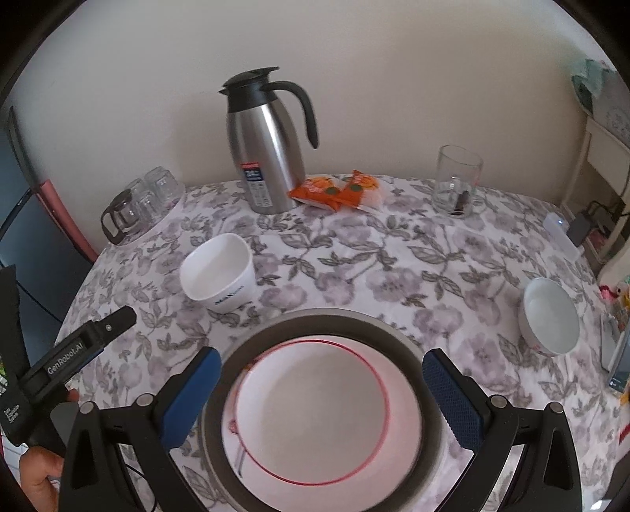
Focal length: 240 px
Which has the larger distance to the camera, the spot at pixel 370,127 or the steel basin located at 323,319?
the spot at pixel 370,127
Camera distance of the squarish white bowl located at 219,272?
38.1 cm
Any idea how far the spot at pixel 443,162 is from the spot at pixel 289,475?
45.1 cm
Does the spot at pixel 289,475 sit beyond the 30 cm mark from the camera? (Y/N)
N
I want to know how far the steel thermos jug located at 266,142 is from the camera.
35.0 cm
